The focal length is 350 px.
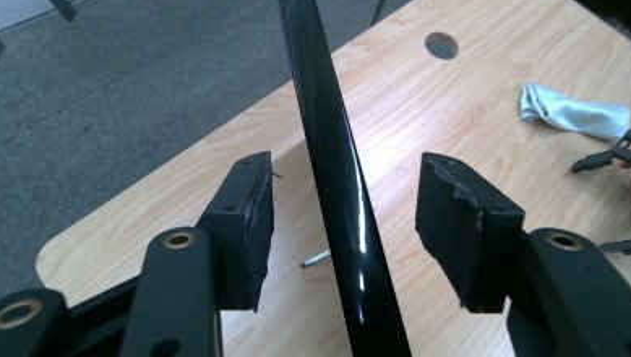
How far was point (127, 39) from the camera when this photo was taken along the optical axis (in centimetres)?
122.2

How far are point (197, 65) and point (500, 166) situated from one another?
1.08 meters

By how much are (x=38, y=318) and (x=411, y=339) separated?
1.157ft

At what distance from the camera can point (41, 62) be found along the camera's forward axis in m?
1.15

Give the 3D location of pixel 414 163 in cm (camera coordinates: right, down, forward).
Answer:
(11.8, -1.8, 42.1)

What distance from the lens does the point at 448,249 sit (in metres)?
0.09

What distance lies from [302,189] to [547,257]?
33.4cm

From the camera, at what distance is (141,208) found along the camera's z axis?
14.48 inches

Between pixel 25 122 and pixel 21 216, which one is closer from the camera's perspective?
pixel 21 216

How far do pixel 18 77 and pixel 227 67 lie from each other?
66.7 centimetres

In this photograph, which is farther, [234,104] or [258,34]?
[258,34]

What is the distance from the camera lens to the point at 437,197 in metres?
0.10

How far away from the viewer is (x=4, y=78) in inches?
43.72

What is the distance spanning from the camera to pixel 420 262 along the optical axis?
1.237ft

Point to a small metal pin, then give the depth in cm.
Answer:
(317, 258), 36.6 cm

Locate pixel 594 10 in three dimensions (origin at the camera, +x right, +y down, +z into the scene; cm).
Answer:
(50.0, -30.1, 63.0)

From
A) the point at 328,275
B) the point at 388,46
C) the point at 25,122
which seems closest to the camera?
the point at 328,275

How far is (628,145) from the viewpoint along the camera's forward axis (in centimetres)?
44.0
